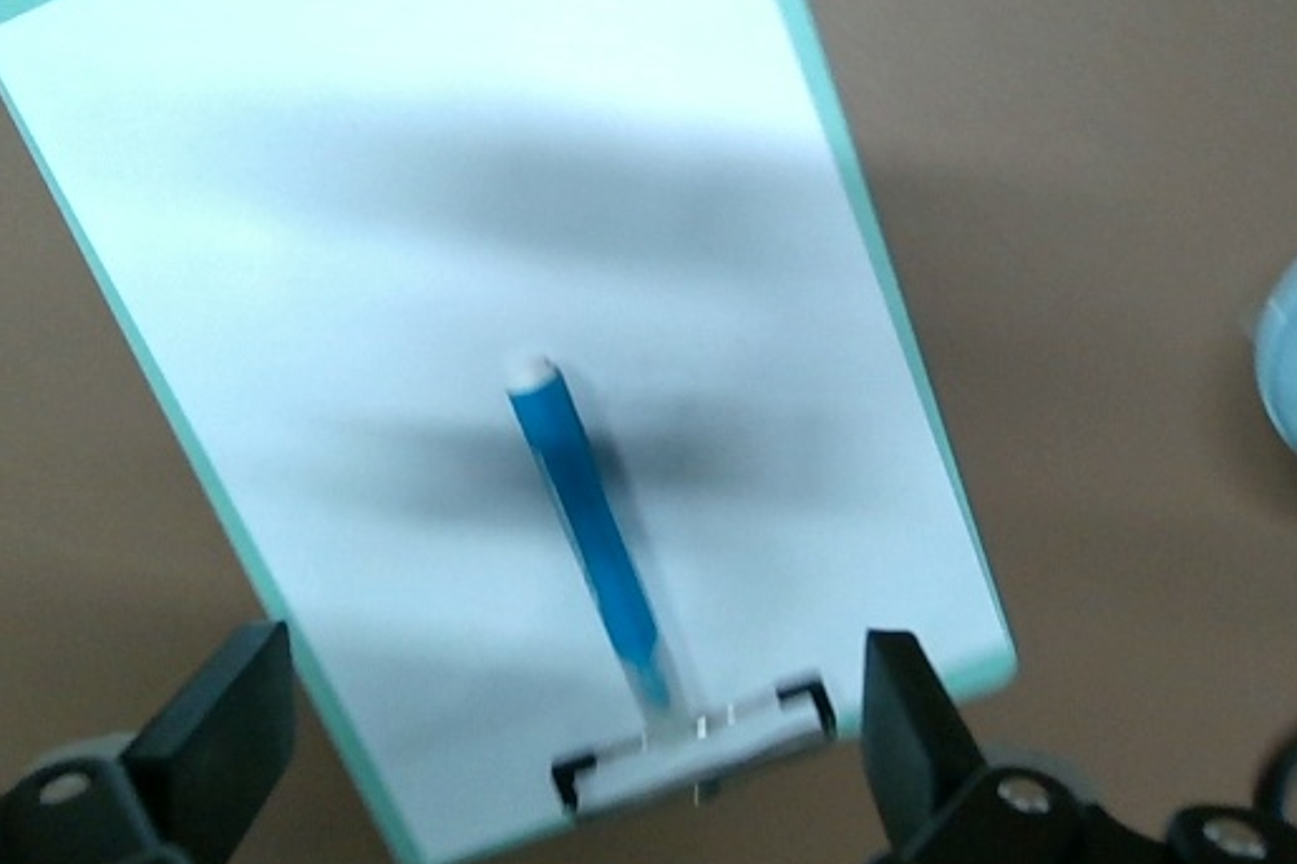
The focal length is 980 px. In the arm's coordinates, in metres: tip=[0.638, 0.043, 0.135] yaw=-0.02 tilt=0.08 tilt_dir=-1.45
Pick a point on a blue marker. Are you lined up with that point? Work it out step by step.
Blue marker: pixel (540, 396)
Spot straight below the gripper: (605, 407)
Offset right in the picture ≈ -0.019 m
Offset up in the picture ≈ 0.008 m
Picture right, in the arm's axes = (cos(yaw), sin(yaw)) = (cos(-0.02), sin(-0.02)) = (1.000, -0.020)
Picture up, in the arm's axes = (-sin(yaw), cos(yaw)) = (0.020, 1.000)
Move = offset right · picture right + offset up · picture up = -0.019 · (1.000, -0.020) + 0.008 · (0.020, 1.000) = (-0.019, 0.008) m
Target = tip + move = (0.638, 0.043) + (-0.019, 0.008) = (0.619, 0.051) m
Distance to move = √((-0.019)² + 0.008²) = 0.021 m
Lined up (within 0.02 m)? 0.021 ≥ 0.02, so no
